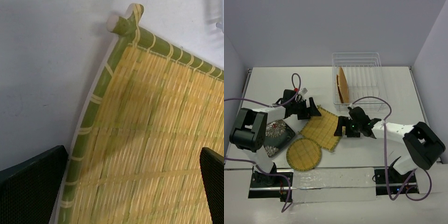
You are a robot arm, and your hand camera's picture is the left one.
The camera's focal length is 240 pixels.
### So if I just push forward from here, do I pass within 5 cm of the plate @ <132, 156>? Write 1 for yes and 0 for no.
1

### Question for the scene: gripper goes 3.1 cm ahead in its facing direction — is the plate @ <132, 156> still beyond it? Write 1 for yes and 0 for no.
0

